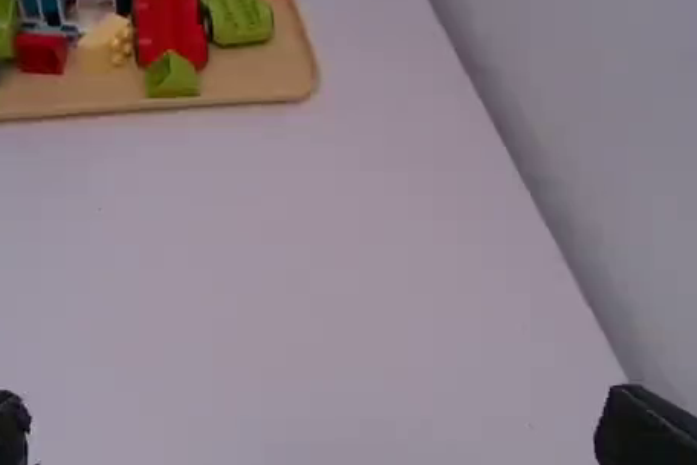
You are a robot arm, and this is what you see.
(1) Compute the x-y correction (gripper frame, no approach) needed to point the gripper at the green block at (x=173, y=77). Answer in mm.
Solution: left 115, down 48
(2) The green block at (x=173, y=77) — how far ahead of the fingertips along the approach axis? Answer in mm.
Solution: 411
